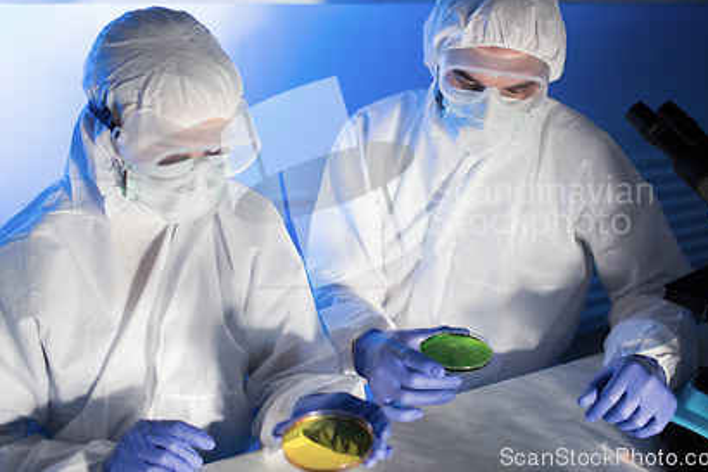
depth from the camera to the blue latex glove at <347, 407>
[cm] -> The depth is 111.7 cm.
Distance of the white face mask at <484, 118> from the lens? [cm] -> I'd estimate 135.3 cm.
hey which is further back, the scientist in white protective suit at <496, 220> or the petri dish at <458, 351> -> the scientist in white protective suit
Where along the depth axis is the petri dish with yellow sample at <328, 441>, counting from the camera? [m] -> The depth is 1.016 m.
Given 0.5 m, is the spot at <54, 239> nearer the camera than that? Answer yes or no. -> no
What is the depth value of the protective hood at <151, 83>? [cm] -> Somewhere near 107.6 cm.
